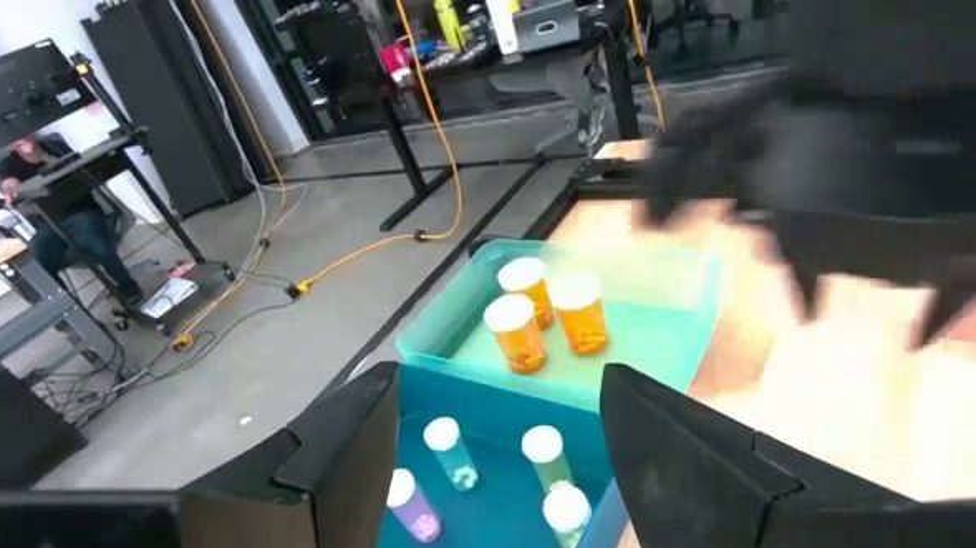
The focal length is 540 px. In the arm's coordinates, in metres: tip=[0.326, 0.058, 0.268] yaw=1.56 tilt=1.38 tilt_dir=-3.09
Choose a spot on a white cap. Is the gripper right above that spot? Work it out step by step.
White cap: at (509, 312)
Going straight down, the gripper lands: below the image
Error right in the image ≈ -0.017 m
Error up in the image ≈ 0.336 m
Image right, in the arm's axes = (cos(yaw), sin(yaw)) = (cos(1.56), sin(1.56)) = (0.011, 1.000)
Image up, in the arm's axes = (-sin(yaw), cos(yaw)) = (-1.000, 0.011)
Move = error right · image right + error up · image up = -0.017 · (0.011, 1.000) + 0.336 · (-1.000, 0.011) = (-0.336, -0.013) m
New position = tip + move = (0.326, 0.058) + (-0.336, -0.013) = (-0.010, 0.045) m
Distance to move = √((-0.336)² + (-0.013)²) = 0.336 m
Lined up (within 0.02 m)? 0.336 ≥ 0.02, so no
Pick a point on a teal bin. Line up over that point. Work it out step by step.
Teal bin: at (661, 280)
Going straight down, the gripper lands: below the image
Error right in the image ≈ 0.128 m
Error up in the image ≈ 0.360 m
Image right, in the arm's axes = (cos(yaw), sin(yaw)) = (cos(1.56), sin(1.56)) = (0.011, 1.000)
Image up, in the arm's axes = (-sin(yaw), cos(yaw)) = (-1.000, 0.011)
Move = error right · image right + error up · image up = 0.128 · (0.011, 1.000) + 0.360 · (-1.000, 0.011) = (-0.359, 0.132) m
New position = tip + move = (0.326, 0.058) + (-0.359, 0.132) = (-0.033, 0.190) m
Distance to move = √((-0.359)² + 0.132²) = 0.382 m
Lined up before the move (within 0.02 m)? 0.382 ≥ 0.02, so no
